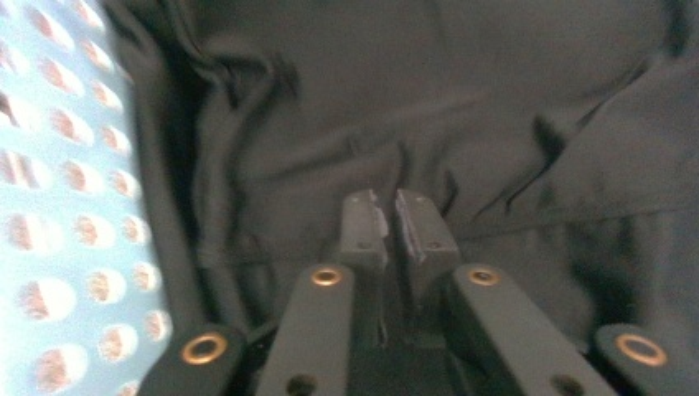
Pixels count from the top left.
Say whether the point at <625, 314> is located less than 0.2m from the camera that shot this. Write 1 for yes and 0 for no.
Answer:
1
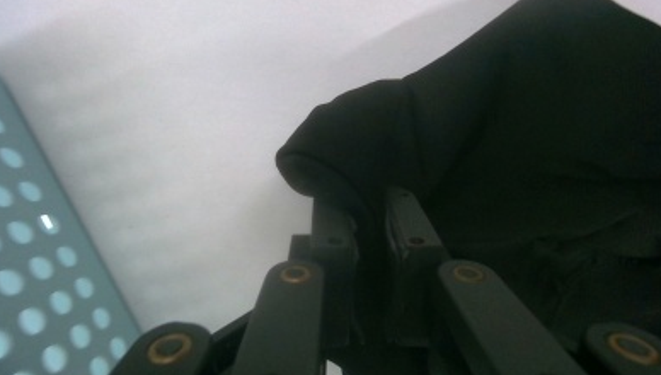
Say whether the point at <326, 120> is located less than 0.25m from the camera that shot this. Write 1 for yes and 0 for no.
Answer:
1
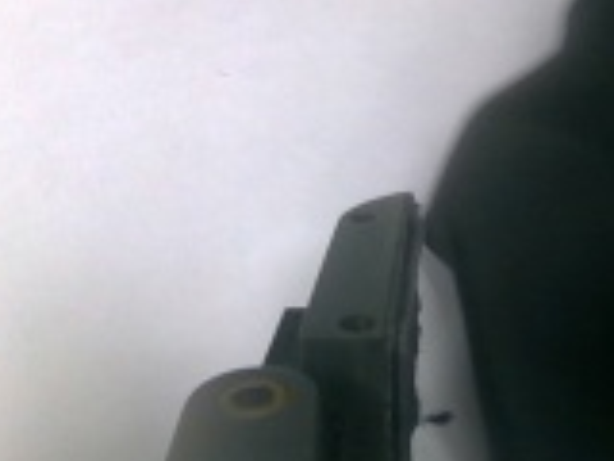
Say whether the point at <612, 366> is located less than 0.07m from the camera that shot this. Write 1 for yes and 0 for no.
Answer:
0
